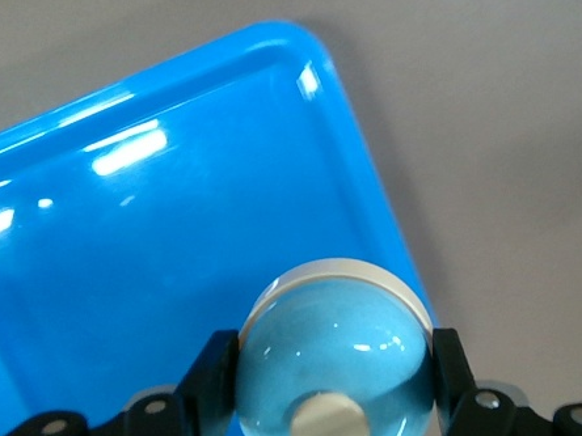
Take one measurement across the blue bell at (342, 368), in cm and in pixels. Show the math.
True size ≈ 5.4 cm
Endpoints: (236, 368), (431, 368)
Size in the image = 431 − 236 = 195 px
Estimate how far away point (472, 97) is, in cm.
33.4
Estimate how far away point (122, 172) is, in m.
0.344
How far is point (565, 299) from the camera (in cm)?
35.5
